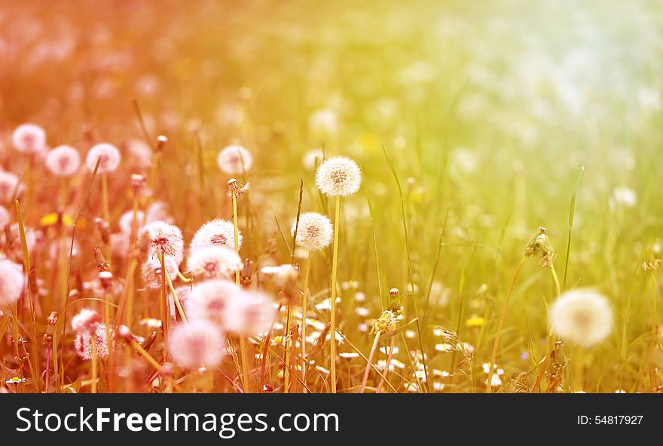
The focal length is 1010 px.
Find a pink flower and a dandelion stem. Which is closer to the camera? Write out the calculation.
Pink flower: at (197, 345), depth ≈ 79.0 cm
Dandelion stem: at (236, 281), depth ≈ 89.5 cm
Compare the depths: 79.0 < 89.5
Closer to the camera: pink flower
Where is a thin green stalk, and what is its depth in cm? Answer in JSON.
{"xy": [334, 296], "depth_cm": 91.4}
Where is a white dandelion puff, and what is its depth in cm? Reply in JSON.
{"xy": [582, 317], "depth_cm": 82.3}
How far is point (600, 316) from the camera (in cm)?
82.0
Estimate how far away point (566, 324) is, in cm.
82.5
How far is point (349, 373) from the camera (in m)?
1.11
